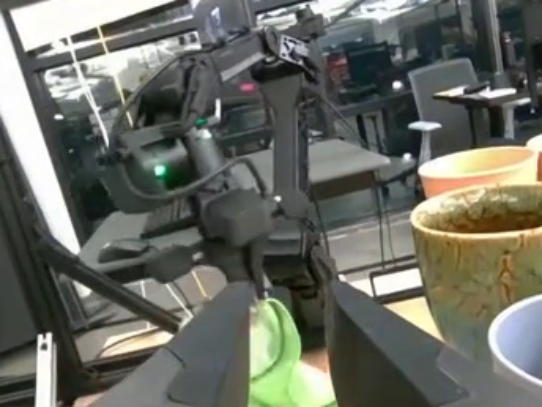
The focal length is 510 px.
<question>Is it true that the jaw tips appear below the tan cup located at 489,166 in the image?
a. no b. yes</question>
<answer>b. yes</answer>
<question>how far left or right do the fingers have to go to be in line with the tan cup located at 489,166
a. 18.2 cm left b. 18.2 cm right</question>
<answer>b. 18.2 cm right</answer>
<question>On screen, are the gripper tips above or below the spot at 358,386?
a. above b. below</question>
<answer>a. above</answer>
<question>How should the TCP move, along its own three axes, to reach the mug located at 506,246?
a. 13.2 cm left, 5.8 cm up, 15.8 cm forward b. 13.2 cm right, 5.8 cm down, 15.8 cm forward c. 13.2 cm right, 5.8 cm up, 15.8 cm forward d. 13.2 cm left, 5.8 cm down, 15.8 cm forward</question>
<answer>b. 13.2 cm right, 5.8 cm down, 15.8 cm forward</answer>
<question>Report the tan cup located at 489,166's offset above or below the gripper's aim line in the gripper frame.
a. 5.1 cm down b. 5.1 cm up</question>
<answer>a. 5.1 cm down</answer>
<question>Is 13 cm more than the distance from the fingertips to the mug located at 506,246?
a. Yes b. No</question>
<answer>b. No</answer>
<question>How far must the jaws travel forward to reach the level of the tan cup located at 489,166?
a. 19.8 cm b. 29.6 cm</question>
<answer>b. 29.6 cm</answer>
